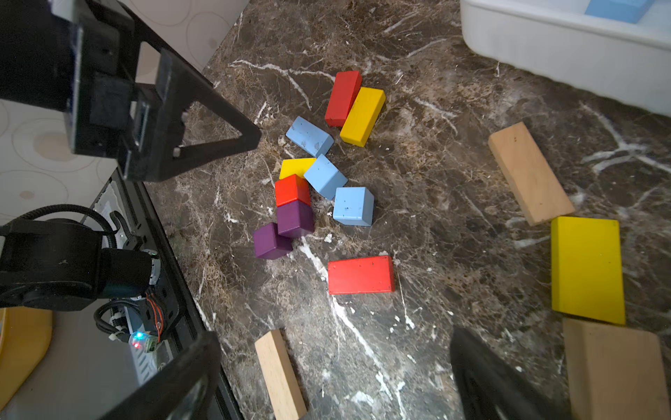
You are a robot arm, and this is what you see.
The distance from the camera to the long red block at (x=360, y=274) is 215 millimetres.
